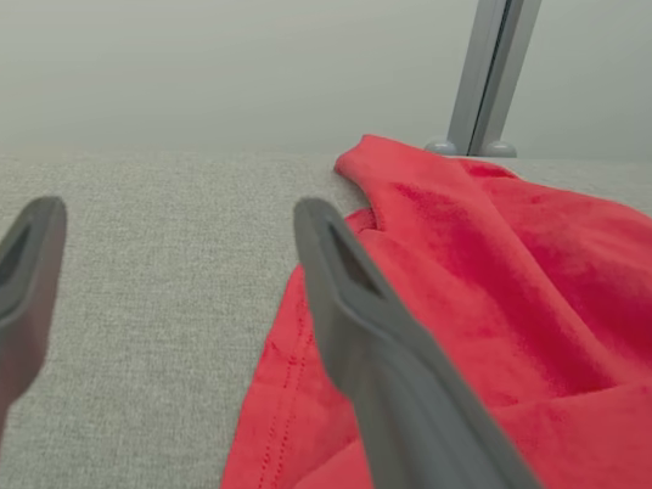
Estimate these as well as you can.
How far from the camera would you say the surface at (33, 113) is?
659 millimetres
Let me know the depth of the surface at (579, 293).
287 millimetres
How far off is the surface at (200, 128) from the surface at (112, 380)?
509 millimetres
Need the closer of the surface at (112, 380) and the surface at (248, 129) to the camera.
the surface at (112, 380)
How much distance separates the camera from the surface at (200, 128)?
697 millimetres
